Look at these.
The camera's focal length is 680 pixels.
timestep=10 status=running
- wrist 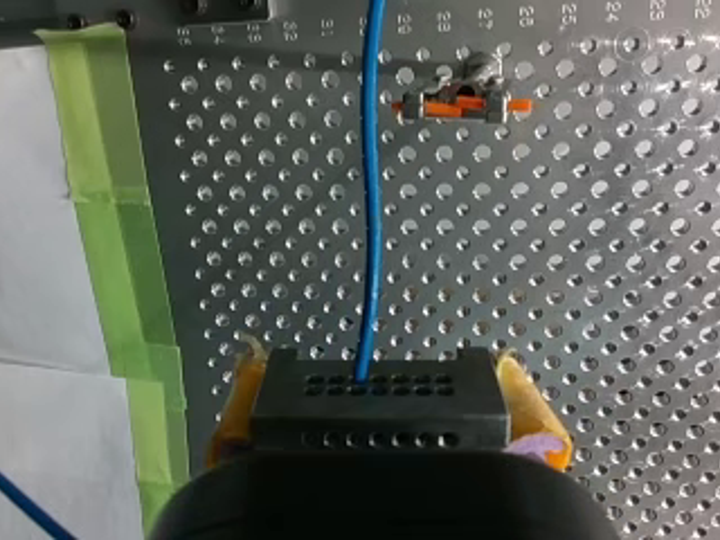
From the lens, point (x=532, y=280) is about 37.6cm away.
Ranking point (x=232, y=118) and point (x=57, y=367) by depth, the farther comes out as point (x=57, y=367).
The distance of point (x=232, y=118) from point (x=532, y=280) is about 18.9cm.
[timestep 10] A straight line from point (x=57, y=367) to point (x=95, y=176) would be 14.2cm long.
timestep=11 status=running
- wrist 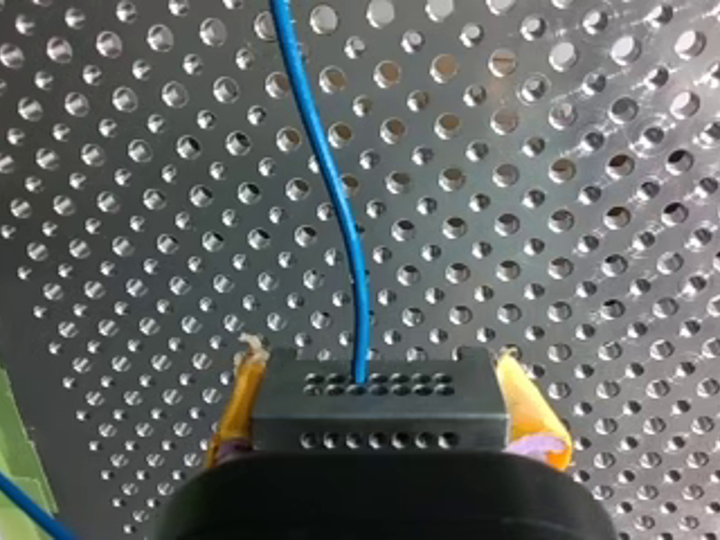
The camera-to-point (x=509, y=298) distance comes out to 27.7cm.
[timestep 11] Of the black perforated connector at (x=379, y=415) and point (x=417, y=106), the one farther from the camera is point (x=417, y=106).
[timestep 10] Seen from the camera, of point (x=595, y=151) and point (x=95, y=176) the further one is point (x=95, y=176).
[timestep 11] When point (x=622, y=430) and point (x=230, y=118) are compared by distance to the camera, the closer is point (x=230, y=118).
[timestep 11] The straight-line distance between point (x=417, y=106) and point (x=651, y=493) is 21.4cm.
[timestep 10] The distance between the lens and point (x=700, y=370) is 37.4cm.
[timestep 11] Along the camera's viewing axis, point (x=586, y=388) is 29.2cm out.
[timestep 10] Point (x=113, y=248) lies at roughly 42.2cm from the camera.
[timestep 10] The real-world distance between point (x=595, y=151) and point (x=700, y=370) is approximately 13.8cm.
